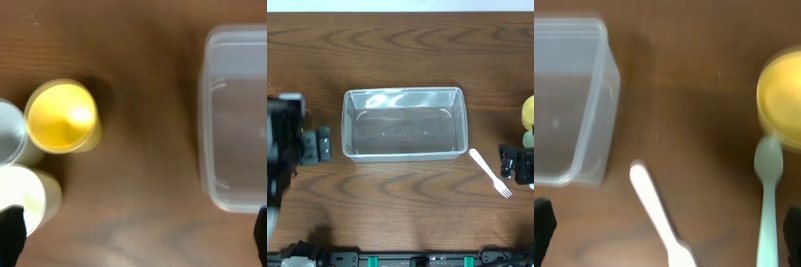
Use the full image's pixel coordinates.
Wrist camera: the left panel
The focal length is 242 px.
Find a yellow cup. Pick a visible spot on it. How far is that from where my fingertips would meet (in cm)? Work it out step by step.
Where the fingertips would meet: at (135, 219), depth ≈ 9.5 cm
Yellow cup: at (62, 117), depth ≈ 32.2 cm
Ahead = object depth - fingertip depth = 32.2 - 9.5 = 22.7 cm
Right of the fingertips ≈ -9.9 cm
Down from the fingertips ≈ -5.6 cm
Straight-line distance = sqrt(ahead^2 + right^2 + down^2) = sqrt(22.7^2 + (-9.9)^2 + (-5.6)^2) = 25.4 cm
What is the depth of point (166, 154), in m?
0.327
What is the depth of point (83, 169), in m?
0.329
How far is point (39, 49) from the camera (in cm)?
35.9
